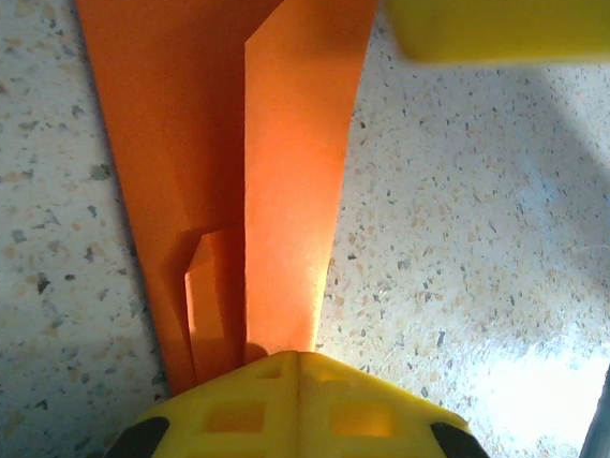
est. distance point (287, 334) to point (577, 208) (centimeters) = 19.3
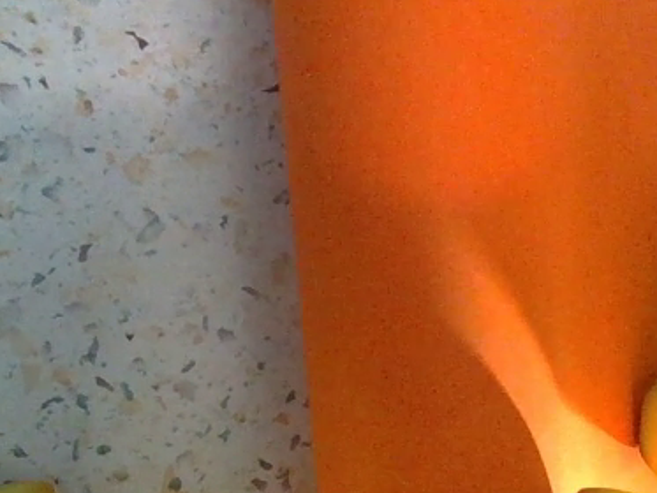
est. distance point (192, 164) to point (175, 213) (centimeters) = 0.8
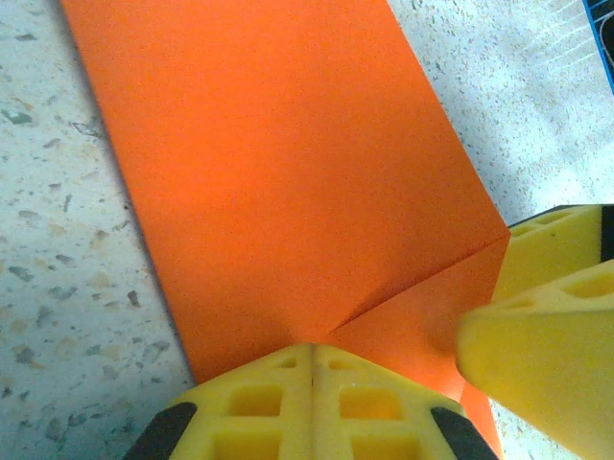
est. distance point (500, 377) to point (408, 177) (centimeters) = 7.5
